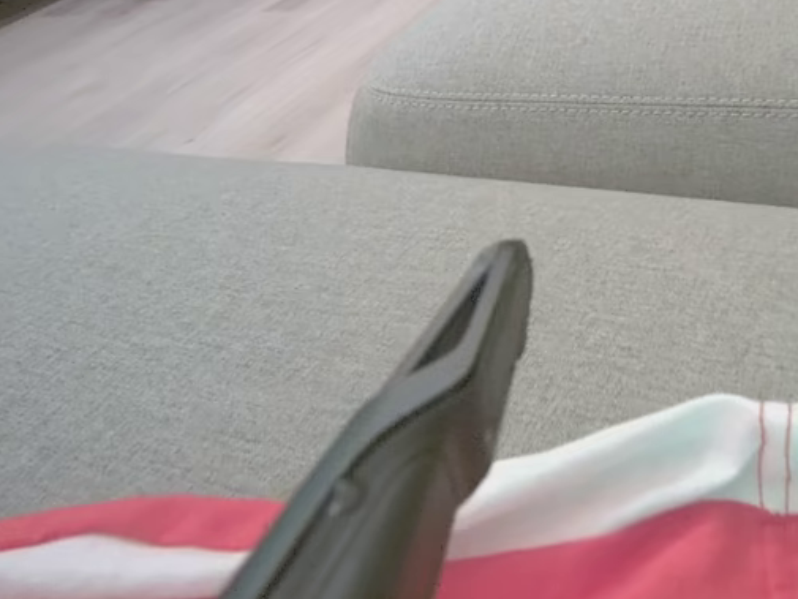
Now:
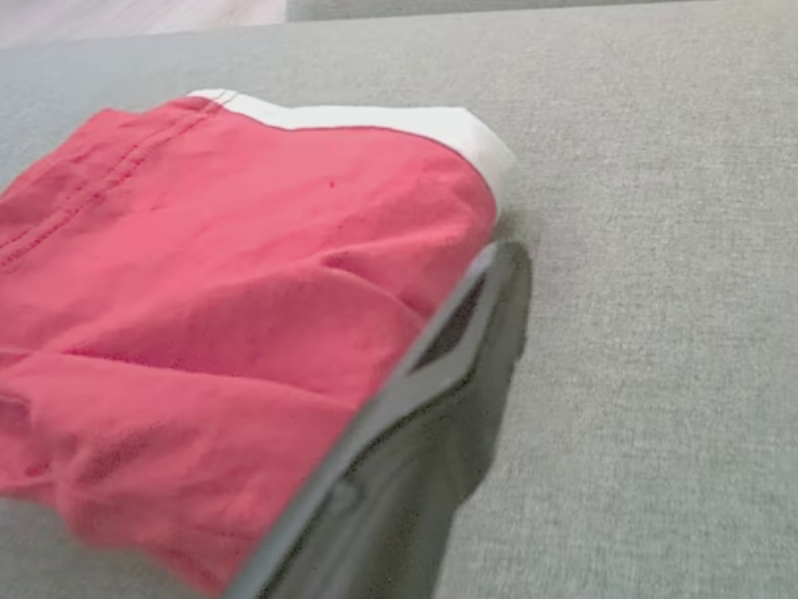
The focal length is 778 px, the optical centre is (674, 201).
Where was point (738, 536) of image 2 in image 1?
out of view
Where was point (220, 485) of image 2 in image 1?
out of view
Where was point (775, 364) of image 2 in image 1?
out of view
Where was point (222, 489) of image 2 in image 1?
out of view
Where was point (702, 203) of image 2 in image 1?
out of view
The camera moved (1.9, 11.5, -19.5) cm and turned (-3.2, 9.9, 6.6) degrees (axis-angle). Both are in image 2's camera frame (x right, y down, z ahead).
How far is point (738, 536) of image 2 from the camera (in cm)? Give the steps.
Same point in image 1: out of view, so can't triangulate
Depth ≈ 20.4 cm
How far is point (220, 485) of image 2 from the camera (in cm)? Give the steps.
Same point in image 1: out of view, so can't triangulate
Depth ≈ 18.8 cm
